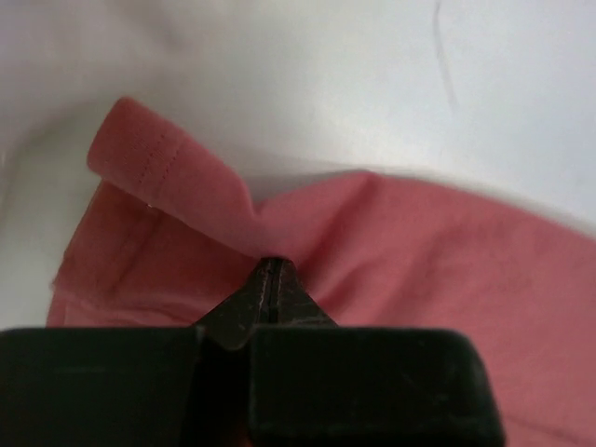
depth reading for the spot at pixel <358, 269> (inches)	5.8
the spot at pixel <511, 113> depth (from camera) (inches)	5.5
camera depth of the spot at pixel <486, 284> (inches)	6.3
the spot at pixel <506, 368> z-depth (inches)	6.9
